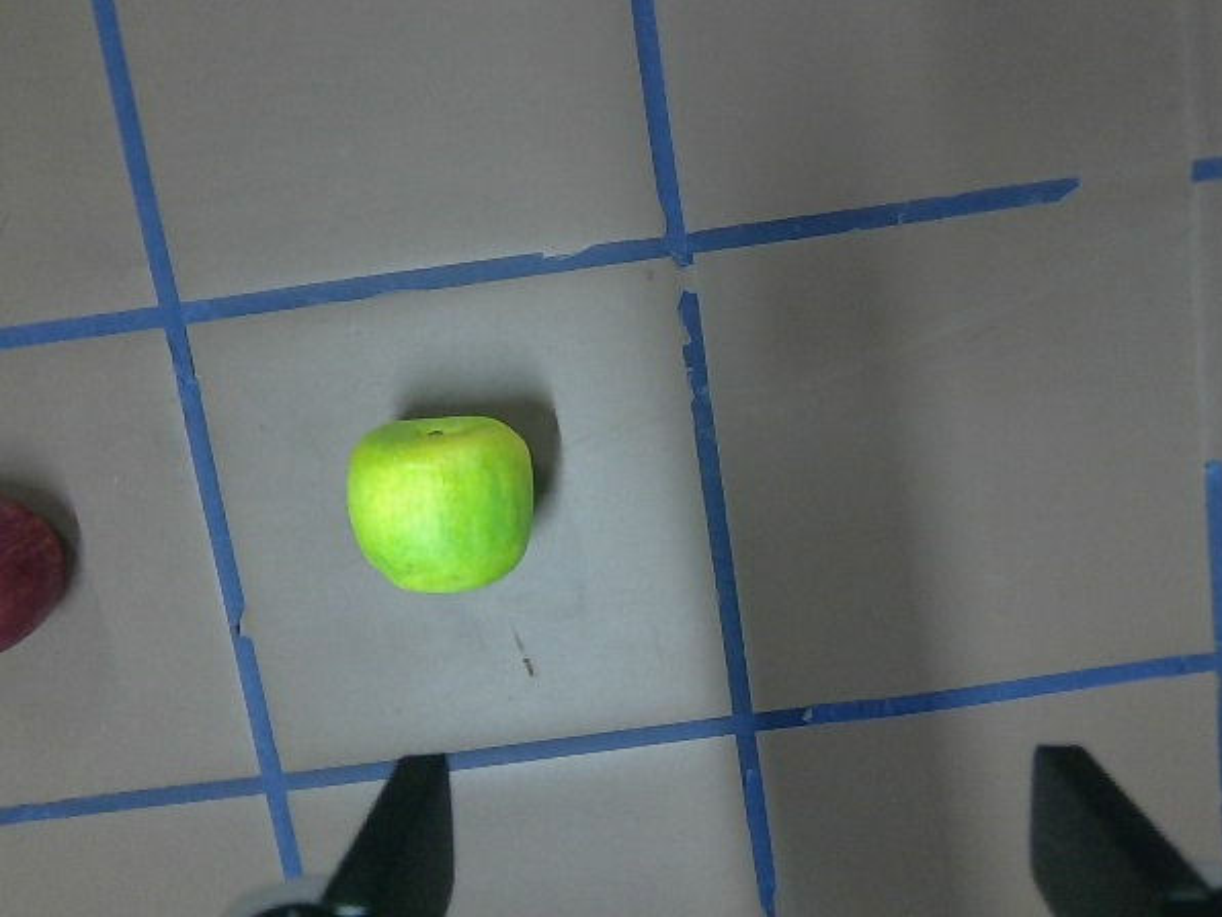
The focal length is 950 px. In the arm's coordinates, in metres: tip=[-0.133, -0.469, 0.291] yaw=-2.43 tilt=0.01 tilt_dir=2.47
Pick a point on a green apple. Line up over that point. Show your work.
Green apple: pixel (439, 487)
Going straight down, the gripper lands at: (690, 471)
Offset right in the picture ≈ -0.102 m
Offset up in the picture ≈ 0.009 m
Picture right, in the arm's axes = (cos(yaw), sin(yaw)) = (cos(-2.43), sin(-2.43)) = (-0.757, -0.653)
Picture up, in the arm's axes = (-sin(yaw), cos(yaw)) = (0.653, -0.757)
Move = offset right × picture right + offset up × picture up = -0.102 × (-0.757, -0.653) + 0.009 × (0.653, -0.757) = (0.083, 0.060) m
New position = tip + move = (-0.133, -0.469) + (0.083, 0.060) = (-0.050, -0.409) m
Distance to move = √(0.083² + 0.060²) = 0.102 m
Lined up already (within 0.02 m)? 0.102 ≥ 0.02, so no
